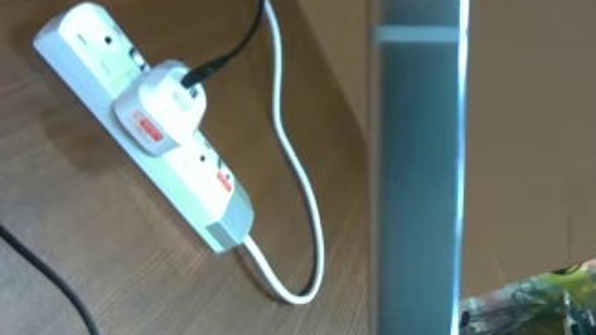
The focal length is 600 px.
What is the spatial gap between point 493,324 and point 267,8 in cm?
211.0

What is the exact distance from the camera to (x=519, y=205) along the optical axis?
85.2 centimetres

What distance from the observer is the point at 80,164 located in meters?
0.429

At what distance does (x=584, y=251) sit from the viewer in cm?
85.4

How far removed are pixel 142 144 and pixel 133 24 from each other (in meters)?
0.133

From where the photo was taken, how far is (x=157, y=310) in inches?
17.15

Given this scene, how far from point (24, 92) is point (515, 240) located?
2.308 feet

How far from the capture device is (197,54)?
0.597 meters

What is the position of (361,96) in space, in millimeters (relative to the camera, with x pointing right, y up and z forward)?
(94, 102, 878)

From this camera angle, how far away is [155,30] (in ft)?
1.820

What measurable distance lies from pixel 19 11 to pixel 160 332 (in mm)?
229

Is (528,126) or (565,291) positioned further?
(565,291)

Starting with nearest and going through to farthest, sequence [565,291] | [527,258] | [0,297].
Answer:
[0,297] → [527,258] → [565,291]

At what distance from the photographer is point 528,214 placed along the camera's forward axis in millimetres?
855

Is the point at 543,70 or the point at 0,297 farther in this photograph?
the point at 543,70

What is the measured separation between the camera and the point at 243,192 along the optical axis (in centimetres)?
53.8

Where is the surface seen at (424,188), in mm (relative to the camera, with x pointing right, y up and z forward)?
(11, -2, 52)

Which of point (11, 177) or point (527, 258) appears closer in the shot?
point (11, 177)

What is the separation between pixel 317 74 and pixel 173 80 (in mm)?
396

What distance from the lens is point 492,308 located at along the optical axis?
2447 millimetres

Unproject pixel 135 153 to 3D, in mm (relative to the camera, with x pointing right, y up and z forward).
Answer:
(-115, 9, 467)

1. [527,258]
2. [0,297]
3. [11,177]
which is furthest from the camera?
[527,258]

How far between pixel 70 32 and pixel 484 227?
652mm
